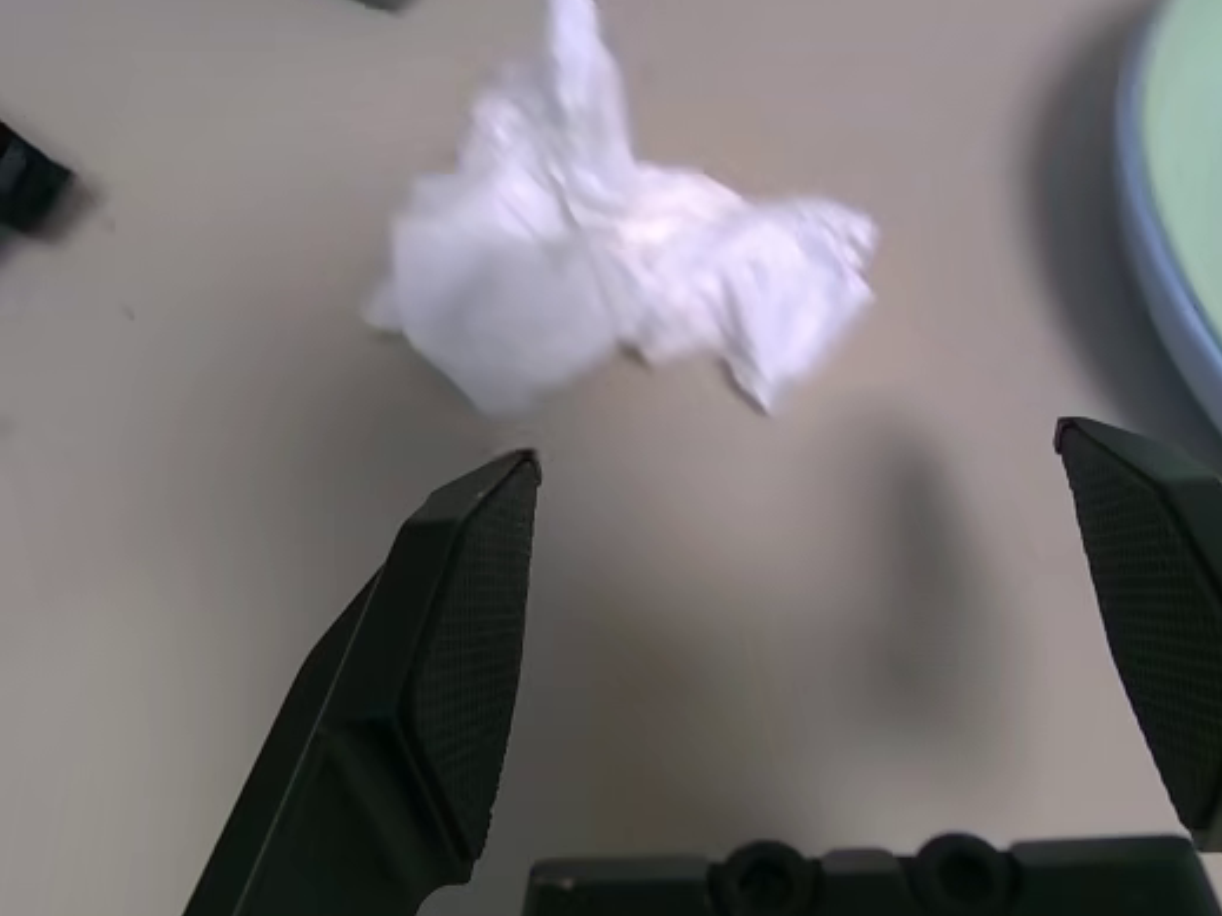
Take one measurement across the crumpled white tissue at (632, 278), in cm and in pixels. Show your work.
Actual size ≈ 7.0 cm
Opposite edges: (464, 147), (781, 395)
Size in pixels = √((781 − 464)² + (395 − 147)²) = 402 px
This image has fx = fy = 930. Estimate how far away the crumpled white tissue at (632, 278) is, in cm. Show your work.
Depth = focal length × actual size / size in pixels = 930 × 7.0 / 402 = 16.2 cm
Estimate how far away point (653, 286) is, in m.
0.164
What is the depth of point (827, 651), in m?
0.143
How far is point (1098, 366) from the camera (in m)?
0.176
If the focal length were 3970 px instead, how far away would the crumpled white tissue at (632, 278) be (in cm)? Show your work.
Depth = focal length × actual size / size in pixels = 3970 × 7.0 / 402 = 69.1 cm
